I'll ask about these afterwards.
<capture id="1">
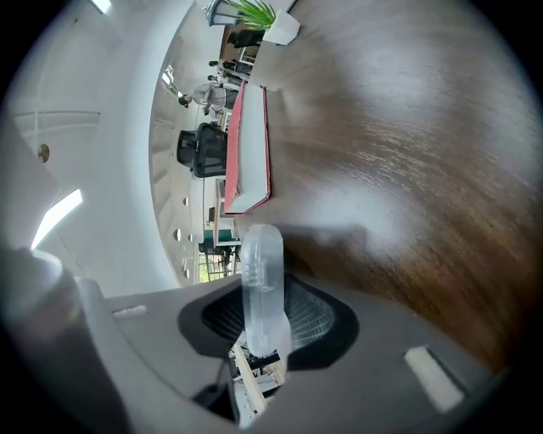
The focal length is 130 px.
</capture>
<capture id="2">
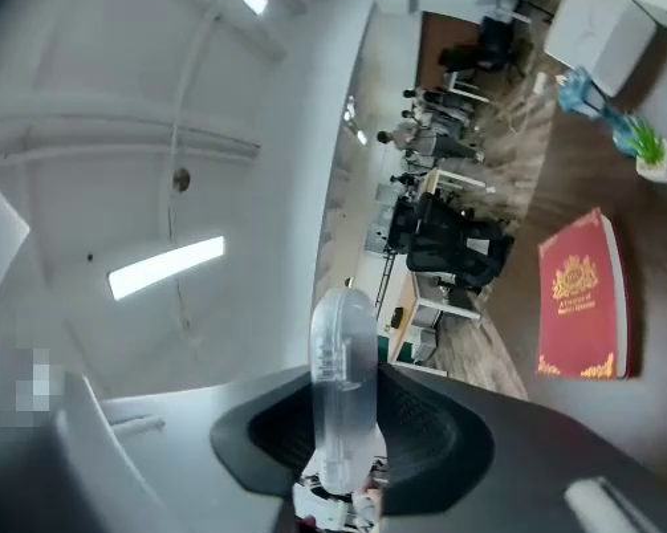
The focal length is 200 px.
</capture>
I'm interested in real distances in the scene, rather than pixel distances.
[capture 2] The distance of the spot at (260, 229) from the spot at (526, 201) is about 351.6 cm.
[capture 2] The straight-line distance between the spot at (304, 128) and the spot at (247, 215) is 165.0 cm.
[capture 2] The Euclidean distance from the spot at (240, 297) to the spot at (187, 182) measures 284.0 cm.
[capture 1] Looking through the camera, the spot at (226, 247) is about 320.2 cm away.
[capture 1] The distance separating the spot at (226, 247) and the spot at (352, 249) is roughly 349.0 cm.
